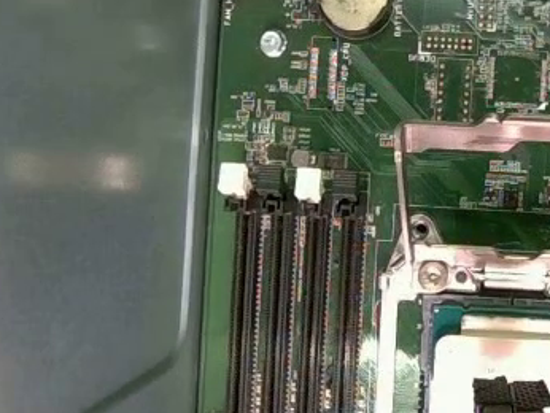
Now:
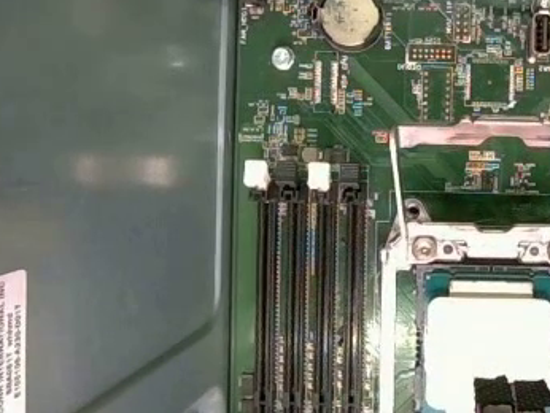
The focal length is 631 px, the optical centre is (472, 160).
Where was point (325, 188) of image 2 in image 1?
[316, 199]
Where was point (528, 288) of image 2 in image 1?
out of view
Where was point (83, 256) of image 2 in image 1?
out of view
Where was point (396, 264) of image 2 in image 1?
[399, 293]
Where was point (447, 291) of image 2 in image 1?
[458, 328]
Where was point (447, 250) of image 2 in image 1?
[460, 278]
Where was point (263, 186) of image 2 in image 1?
[241, 194]
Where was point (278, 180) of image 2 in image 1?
[261, 187]
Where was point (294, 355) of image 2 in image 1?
[274, 397]
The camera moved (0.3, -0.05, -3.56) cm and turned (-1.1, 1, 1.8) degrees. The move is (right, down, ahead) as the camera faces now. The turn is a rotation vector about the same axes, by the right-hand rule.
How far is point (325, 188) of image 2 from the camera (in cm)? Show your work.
Same point in image 1: (316, 199)
Lens distortion: small
Without the rotation = (316, 199) rotated by (1.1, -1, -1.8) degrees = (306, 192)
Disparity in x = 306 - 325 = -19 px
Pixels from centre = 306 - 472 = -166 px
Depth = (focal length * move right - pixels from centre * move ahead) / disparity = (631 * 0.3 - (-166) * (-3.56)) / (-19) = (189.3 - 590.96) / (-19) = -401.66 / (-19) = 21.1 cm
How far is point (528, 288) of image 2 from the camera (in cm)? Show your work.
Same point in image 1: out of view, so can't triangulate
Estimated depth ~ 21.4 cm
